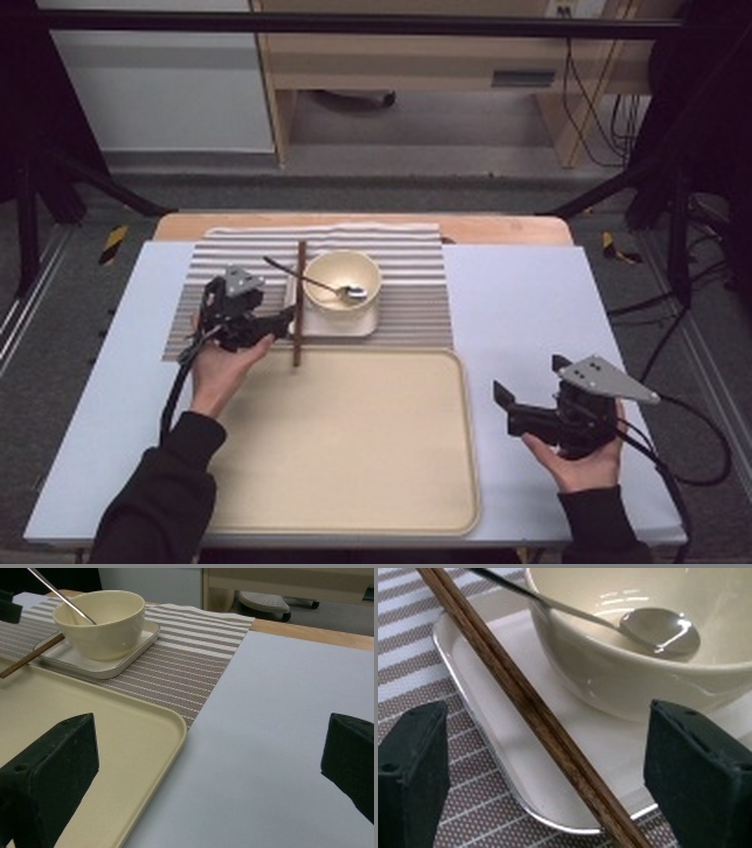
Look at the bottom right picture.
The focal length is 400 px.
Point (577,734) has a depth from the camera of 19.4 cm.
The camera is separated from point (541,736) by 16.7 cm.
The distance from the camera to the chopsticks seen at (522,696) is 17.7 cm.
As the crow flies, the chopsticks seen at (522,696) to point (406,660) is 8.2 cm.
